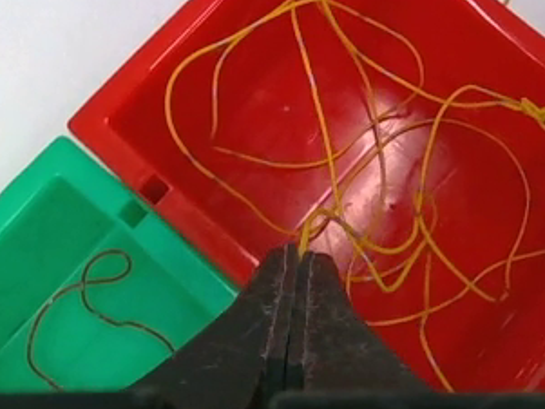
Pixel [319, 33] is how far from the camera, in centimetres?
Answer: About 29.3 cm
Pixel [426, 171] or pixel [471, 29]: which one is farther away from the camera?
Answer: Pixel [426, 171]
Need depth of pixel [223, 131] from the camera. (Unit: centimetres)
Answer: About 29.3 cm
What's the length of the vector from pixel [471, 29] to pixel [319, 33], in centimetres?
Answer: About 8.2 cm
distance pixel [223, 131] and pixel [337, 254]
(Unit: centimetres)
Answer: About 6.8 cm
